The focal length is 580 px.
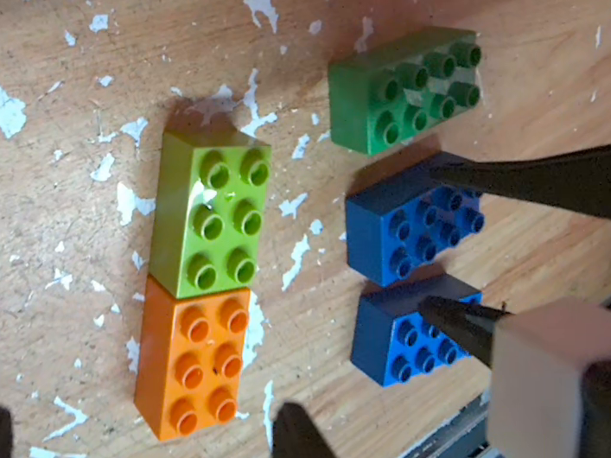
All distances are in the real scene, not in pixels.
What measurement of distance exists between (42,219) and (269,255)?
0.099m

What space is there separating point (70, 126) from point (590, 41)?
0.306 metres

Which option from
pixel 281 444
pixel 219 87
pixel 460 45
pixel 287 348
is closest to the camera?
pixel 281 444

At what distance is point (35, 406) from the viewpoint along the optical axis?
191 mm

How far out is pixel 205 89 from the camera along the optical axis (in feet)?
0.641

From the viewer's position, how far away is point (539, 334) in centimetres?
15.5

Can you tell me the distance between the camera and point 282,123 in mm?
225

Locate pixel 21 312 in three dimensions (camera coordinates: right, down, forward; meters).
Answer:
(-0.088, 0.026, 0.175)

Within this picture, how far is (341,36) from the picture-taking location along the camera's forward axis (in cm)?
23.3

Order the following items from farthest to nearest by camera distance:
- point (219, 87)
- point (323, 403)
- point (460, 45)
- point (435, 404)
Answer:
point (435, 404) → point (323, 403) → point (460, 45) → point (219, 87)

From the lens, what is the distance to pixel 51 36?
15.1 cm

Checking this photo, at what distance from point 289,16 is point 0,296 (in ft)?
0.442

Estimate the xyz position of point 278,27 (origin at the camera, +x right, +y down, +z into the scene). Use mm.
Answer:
(-9, -68, 208)

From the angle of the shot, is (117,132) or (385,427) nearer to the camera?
(117,132)

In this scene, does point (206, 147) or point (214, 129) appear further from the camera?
point (214, 129)

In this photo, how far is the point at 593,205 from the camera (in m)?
0.252

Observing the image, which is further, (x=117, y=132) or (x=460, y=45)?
(x=460, y=45)

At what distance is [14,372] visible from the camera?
7.10 inches

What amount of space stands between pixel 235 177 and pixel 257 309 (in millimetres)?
74

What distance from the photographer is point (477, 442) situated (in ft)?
1.405

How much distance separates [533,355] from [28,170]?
0.133m

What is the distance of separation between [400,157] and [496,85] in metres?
0.071

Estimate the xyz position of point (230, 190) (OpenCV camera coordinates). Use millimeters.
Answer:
(-24, -12, 191)
